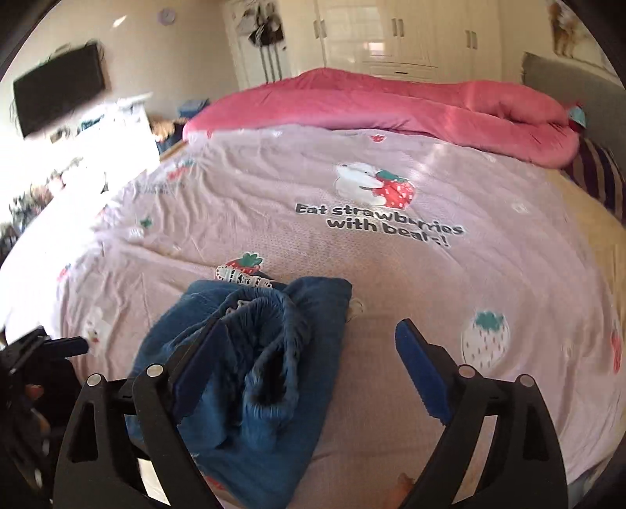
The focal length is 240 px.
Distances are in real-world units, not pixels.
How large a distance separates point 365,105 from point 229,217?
49.8 cm

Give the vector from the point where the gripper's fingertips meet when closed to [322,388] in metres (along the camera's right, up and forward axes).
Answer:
(0.008, -0.064, 0.037)

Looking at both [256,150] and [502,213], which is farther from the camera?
[256,150]

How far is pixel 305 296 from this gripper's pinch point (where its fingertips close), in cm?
8.3

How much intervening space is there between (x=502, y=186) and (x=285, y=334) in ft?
1.599

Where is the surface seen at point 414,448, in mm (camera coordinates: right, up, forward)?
(84, -154, 134)

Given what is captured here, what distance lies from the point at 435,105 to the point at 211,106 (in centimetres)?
92.3

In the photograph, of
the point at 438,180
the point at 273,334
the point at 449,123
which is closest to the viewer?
the point at 273,334

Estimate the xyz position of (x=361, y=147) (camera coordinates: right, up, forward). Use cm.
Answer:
(11.6, 25.5, 50.4)

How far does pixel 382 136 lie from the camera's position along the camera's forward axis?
53.6cm

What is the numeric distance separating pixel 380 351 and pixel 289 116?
70.9cm

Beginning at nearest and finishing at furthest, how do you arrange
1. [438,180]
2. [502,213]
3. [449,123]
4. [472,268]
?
[472,268] < [502,213] < [438,180] < [449,123]

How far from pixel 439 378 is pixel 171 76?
286.3cm

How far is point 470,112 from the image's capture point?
1.640ft

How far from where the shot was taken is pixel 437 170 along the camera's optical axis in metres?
0.408

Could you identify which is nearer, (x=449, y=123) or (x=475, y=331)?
(x=475, y=331)

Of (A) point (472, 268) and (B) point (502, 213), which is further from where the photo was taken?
(B) point (502, 213)

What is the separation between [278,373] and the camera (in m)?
0.143

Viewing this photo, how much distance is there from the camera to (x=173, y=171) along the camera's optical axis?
62.4 cm

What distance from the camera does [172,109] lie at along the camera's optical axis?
71.06 inches

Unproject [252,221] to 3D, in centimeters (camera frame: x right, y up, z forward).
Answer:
(-9.3, 6.0, 37.4)

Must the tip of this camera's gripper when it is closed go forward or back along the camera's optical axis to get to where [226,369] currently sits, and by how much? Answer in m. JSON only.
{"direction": "forward", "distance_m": 0.023}

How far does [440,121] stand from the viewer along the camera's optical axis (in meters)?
0.515

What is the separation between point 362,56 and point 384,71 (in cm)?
28.1

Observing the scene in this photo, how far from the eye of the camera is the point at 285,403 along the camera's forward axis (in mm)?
117

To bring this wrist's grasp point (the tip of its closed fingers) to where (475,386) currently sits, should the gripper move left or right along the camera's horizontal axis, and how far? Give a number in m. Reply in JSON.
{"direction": "right", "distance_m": 0.055}

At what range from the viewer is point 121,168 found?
1163 millimetres
